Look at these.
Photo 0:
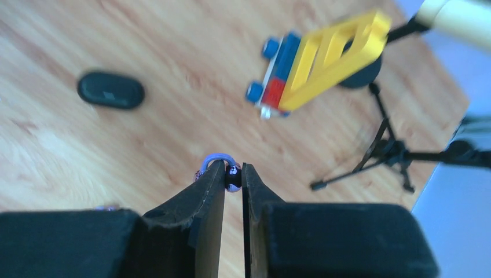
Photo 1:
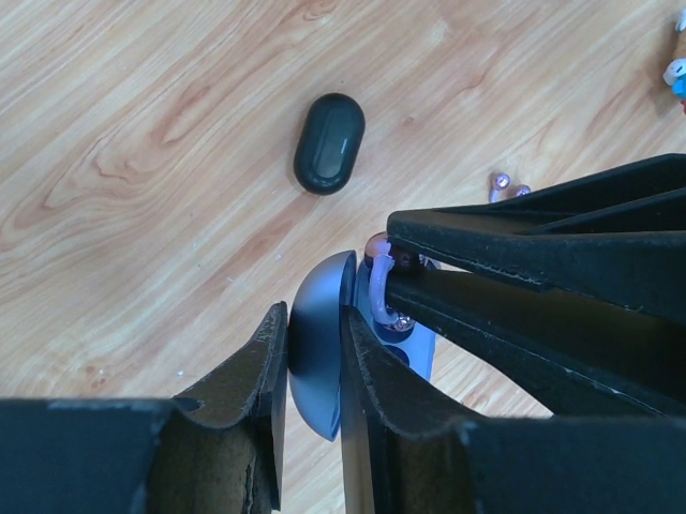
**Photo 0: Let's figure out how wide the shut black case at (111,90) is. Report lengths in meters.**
0.036

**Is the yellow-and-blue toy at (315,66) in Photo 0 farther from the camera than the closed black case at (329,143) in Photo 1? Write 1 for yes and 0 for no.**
0

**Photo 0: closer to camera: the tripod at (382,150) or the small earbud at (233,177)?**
small earbud

